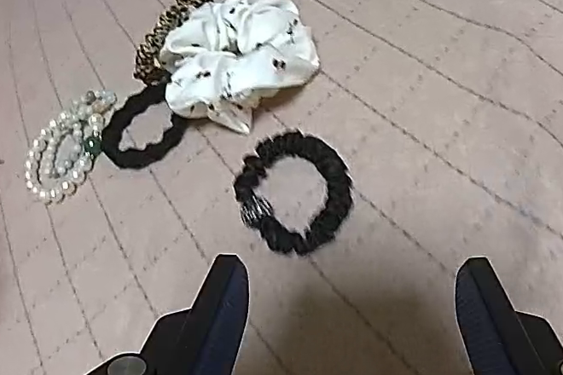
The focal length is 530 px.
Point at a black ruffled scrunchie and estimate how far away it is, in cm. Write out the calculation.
Position in the image: (318, 153)
Endpoints: (257, 230), (335, 152)
Apparent size = sqrt((335 - 257)^2 + (230 - 152)^2) = 110 px
Real size: about 4.9 cm
Depth = focal length * real size / apparent size = 530 * 4.9 / 110 = 23.6 cm
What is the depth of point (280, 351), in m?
0.183
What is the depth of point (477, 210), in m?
0.197
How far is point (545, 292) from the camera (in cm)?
16.7
